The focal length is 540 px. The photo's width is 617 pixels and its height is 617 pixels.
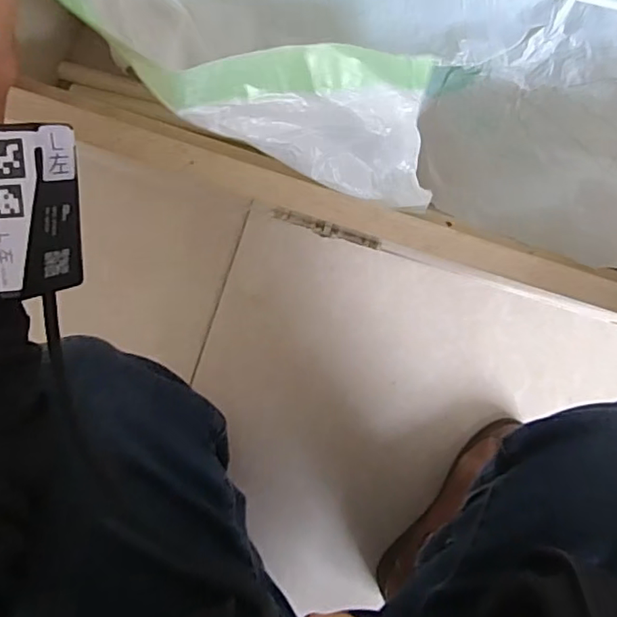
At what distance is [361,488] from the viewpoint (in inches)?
25.89

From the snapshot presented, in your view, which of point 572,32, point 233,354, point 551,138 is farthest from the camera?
point 233,354

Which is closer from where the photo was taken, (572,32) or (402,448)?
(572,32)

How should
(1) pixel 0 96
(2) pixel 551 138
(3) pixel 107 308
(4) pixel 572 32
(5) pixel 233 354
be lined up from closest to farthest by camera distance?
(1) pixel 0 96
(4) pixel 572 32
(2) pixel 551 138
(3) pixel 107 308
(5) pixel 233 354

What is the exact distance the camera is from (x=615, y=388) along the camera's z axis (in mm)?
663

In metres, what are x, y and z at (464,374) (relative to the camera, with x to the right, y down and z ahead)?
(0.188, 0.074, 0.647)

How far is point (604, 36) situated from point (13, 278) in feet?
1.082

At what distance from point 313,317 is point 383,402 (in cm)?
12.6

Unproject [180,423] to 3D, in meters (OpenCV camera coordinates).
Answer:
(-0.071, 0.062, 0.339)

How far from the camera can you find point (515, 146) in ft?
1.196

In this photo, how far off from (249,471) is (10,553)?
402 mm

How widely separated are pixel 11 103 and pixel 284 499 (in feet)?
1.623

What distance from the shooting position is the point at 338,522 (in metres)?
0.664

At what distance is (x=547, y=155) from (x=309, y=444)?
0.415 meters

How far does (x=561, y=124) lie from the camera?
34.1 cm

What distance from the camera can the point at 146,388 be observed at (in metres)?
0.324

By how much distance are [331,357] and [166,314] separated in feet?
0.618

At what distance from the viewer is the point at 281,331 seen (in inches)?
25.18

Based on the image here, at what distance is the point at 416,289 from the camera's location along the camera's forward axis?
63.5 centimetres

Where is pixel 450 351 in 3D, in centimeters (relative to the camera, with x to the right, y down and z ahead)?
(17.2, 4.7, 64.5)

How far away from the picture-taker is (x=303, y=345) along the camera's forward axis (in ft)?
2.101

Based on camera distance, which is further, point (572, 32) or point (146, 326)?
point (146, 326)

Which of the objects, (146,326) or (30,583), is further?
(146,326)
